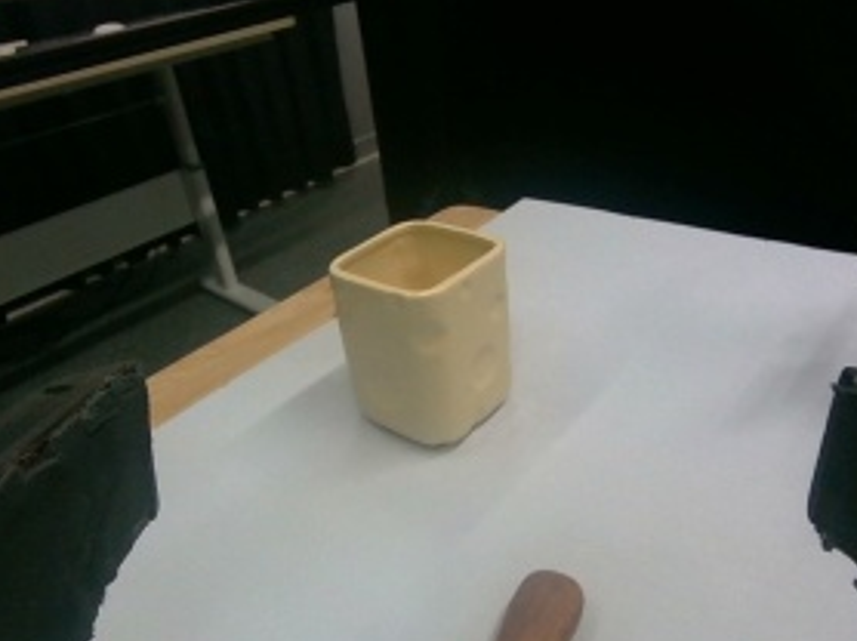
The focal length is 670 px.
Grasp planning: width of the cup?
Maybe 0.10 m.
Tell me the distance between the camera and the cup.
0.43 m from the camera.
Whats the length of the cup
Roughly 0.14 m.
